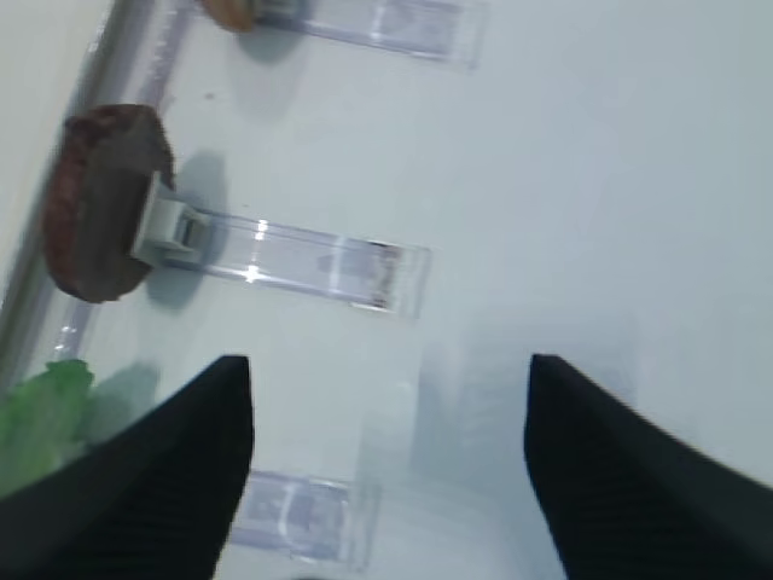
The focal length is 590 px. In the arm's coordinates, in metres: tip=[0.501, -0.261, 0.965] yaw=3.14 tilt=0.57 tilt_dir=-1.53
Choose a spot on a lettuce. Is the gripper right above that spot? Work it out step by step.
Lettuce: pixel (41, 413)
Where the gripper would land: (395, 389)
Error right in the picture ~ -0.141 m
Error up in the picture ~ -0.009 m
Picture right, in the arm's axes = (cos(yaw), sin(yaw)) = (cos(3.14), sin(3.14)) = (-1.000, 0.002)
Picture up, in the arm's axes = (-sin(yaw), cos(yaw)) = (-0.002, -1.000)
Move = error right * picture right + error up * picture up = -0.141 * (-1.000, 0.002) + (-0.009) * (-0.002, -1.000) = (0.141, 0.009) m
New position = tip + move = (0.501, -0.261) + (0.141, 0.009) = (0.642, -0.252) m
Length of the move = sqrt(0.141**2 + 0.009**2) = 0.141 m
Lined up (within 0.02 m)? 0.141 >= 0.02, so no
